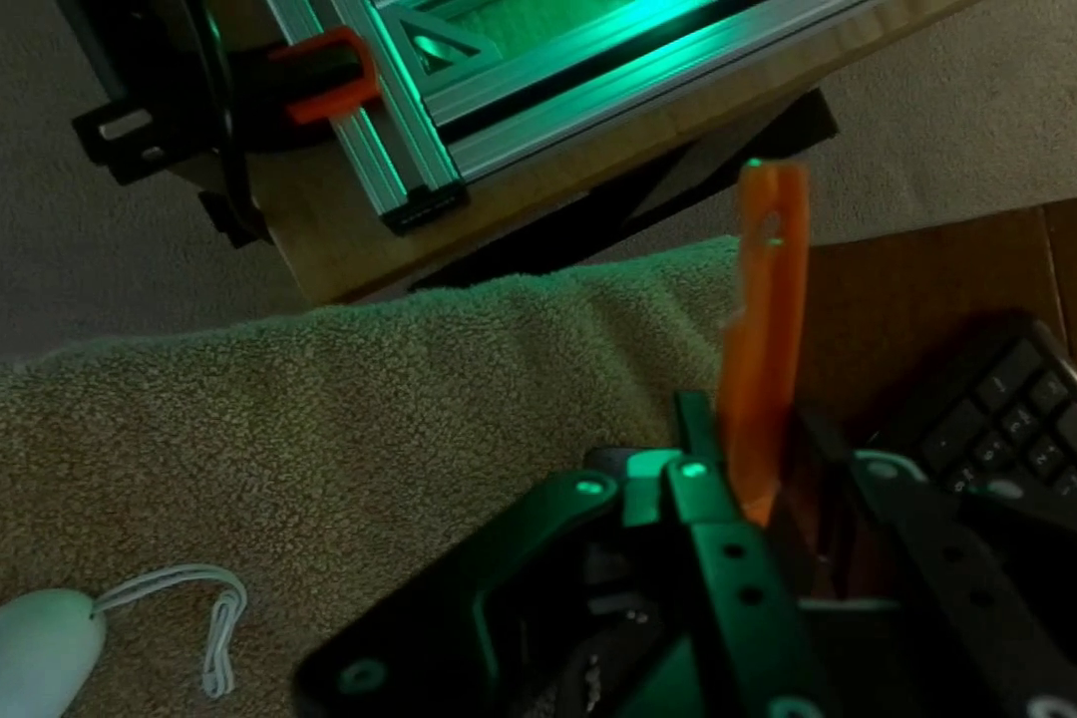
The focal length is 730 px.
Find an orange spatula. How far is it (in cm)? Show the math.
Pixel: (771, 269)
Edges: (724, 338), (800, 345)
Apparent size = √((800 − 724)² + (345 − 338)²) = 76 px
Actual size ≈ 1.6 cm
Depth = focal length × actual size ÷ apparent size = 730 × 1.6 ÷ 76 = 15.4 cm
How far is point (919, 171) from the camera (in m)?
1.161
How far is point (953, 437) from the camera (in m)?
0.319
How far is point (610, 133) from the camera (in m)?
0.350
